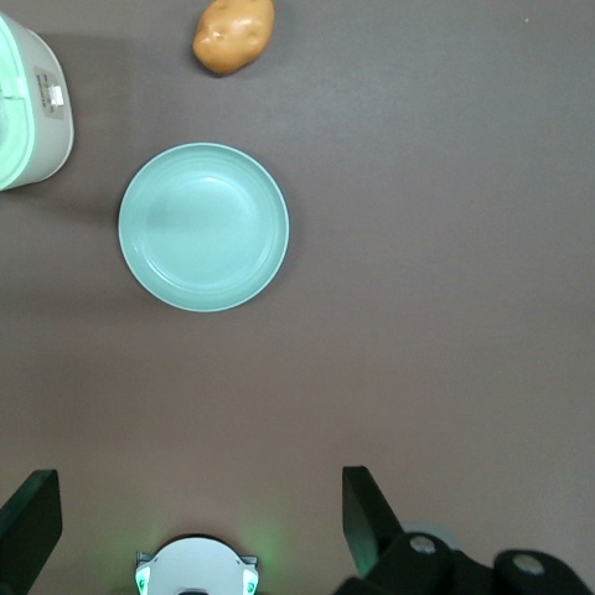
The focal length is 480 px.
Operator: In the wrist-mounted camera's picture, how far above or below the tool's aim does the mint-green plate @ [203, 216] appear (meters)? Reply in plain English.
Robot: Shift 0.097 m up to line up.
Operator: Horizontally speaking, is the mint-green plate right of the tool tip?
Robot: No
Operator: how much further does the gripper need to advance to be level with the orange-brown potato
(in meters) Reply in plain English.
Robot: 0.347 m ahead.
Operator: For alignment with the orange-brown potato, how much vertical motion in the tool frame does the gripper need (meters)? Reply in plain English.
Robot: A correction of 0.276 m up.
Operator: How far back from the lens is the mint-green plate (meters)? Reply in plain English.
Robot: Roughly 0.566 m from the viewpoint.
